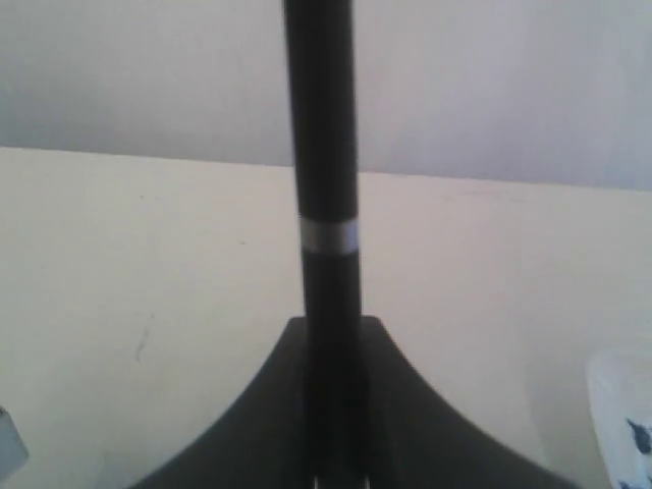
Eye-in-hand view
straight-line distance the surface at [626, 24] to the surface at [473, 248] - 30 cm
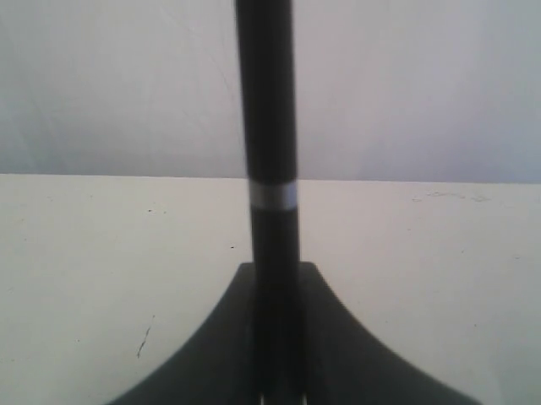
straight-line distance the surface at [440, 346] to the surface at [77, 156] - 61 cm
